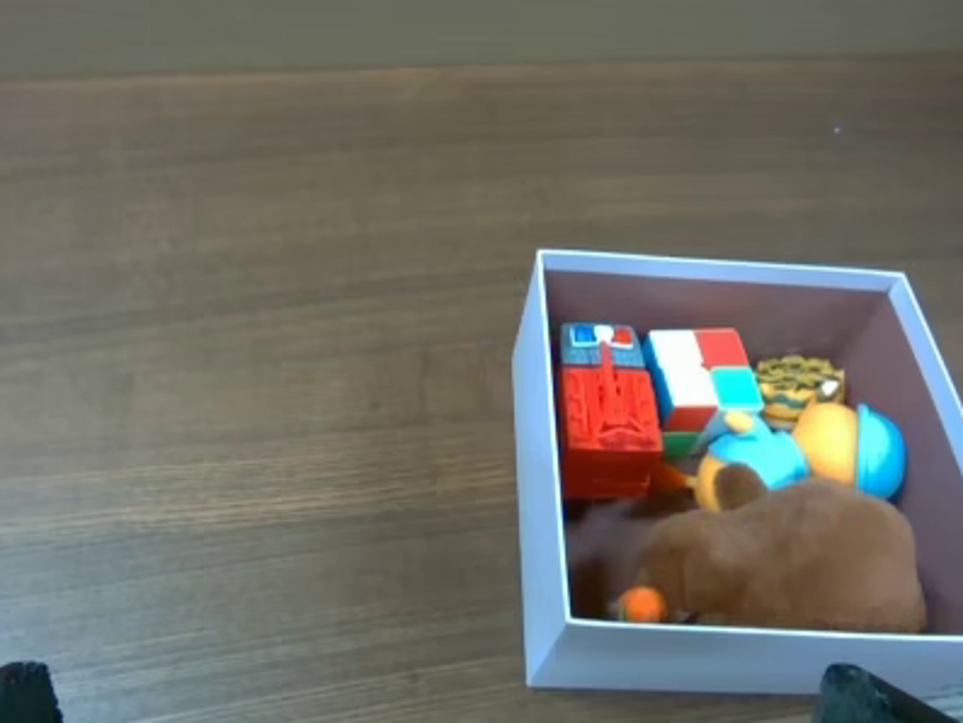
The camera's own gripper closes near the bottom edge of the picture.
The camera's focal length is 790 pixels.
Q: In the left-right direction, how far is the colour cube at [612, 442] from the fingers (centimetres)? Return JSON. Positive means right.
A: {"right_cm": 8.0}
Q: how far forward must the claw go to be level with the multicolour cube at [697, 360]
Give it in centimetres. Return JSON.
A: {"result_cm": 31.2}
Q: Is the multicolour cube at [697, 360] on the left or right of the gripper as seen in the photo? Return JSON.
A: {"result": "right"}
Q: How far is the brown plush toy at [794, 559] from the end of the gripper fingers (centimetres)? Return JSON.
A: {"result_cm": 26.4}
